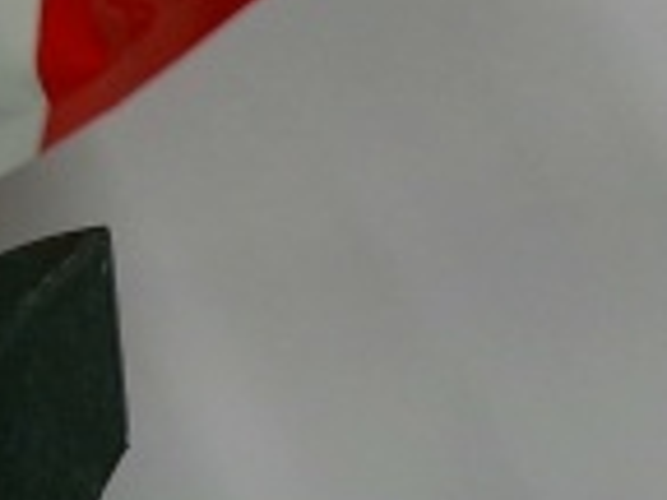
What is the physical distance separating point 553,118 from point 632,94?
32mm

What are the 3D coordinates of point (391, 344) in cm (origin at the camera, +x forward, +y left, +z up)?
(25.1, -1.5, -2.3)

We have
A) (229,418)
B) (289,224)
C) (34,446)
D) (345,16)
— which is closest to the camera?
(34,446)

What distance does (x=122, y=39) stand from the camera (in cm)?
14.5

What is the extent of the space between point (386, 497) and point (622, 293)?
91 millimetres

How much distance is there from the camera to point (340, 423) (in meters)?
0.239

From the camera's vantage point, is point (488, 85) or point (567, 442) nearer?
point (567, 442)

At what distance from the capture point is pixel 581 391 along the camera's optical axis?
259 mm

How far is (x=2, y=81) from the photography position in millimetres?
157

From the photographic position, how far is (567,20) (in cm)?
31.4

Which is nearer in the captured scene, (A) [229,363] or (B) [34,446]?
(B) [34,446]

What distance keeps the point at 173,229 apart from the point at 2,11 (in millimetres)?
99

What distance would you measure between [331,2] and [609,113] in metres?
0.091

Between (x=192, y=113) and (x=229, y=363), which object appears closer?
(x=229, y=363)

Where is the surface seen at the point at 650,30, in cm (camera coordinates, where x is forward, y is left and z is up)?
(32.1, -10.5, 7.3)

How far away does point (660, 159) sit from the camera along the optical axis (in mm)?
299

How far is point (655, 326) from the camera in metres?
0.272

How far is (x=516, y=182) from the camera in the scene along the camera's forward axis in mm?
282

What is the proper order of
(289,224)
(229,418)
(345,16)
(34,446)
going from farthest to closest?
(345,16)
(289,224)
(229,418)
(34,446)

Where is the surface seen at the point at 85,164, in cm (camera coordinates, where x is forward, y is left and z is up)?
(25.2, 6.0, 2.1)

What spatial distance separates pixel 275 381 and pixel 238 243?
0.120 ft

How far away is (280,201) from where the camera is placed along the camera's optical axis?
0.857 ft

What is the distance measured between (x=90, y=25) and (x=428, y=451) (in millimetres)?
136
